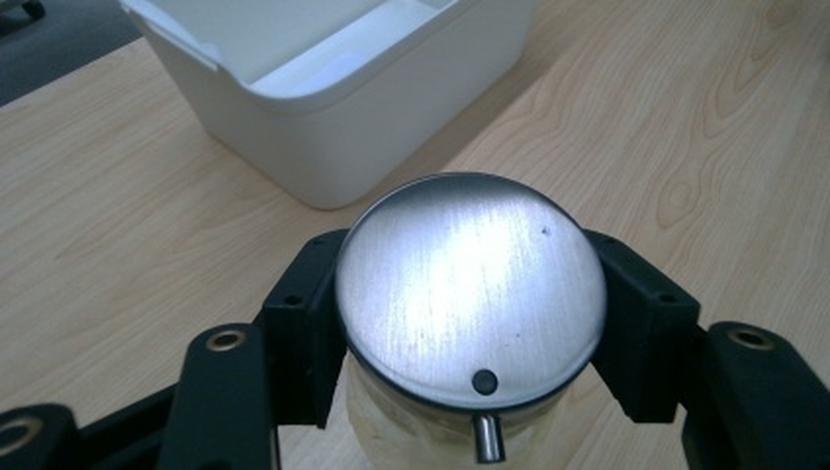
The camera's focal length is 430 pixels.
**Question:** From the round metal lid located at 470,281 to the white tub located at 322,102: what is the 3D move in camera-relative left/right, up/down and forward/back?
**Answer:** 5.5 cm to the left / 7.2 cm up / 12.7 cm forward

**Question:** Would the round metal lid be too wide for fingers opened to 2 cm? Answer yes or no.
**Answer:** Yes

